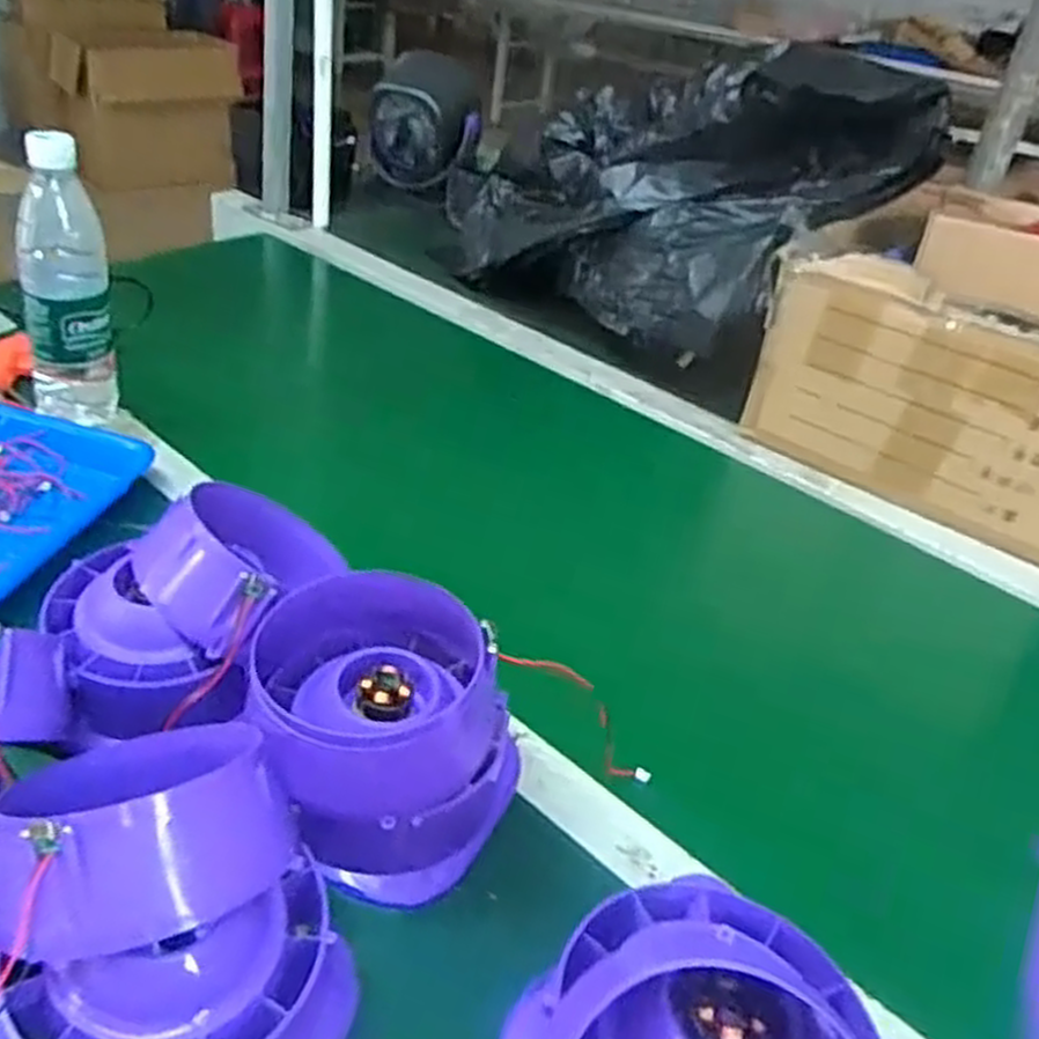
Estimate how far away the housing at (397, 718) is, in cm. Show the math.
Edge pixels: (380, 570), (382, 906)
Real span ≈ 17.6 cm
Apparent span = sqrt((382 - 380)^2 + (906 - 570)^2) = 336 px
Focal length ≈ 920 px
Depth = focal length * real span / apparent span = 920 * 17.6 / 336 = 48.2 cm
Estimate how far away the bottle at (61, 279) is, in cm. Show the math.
Edge pixels: (52, 129), (79, 424)
Real span ≈ 23.1 cm
Apparent span = sqrt((79 - 52)^2 + (424 - 129)^2) = 296 px
Depth = focal length * real span / apparent span = 920 * 23.1 / 296 = 71.8 cm
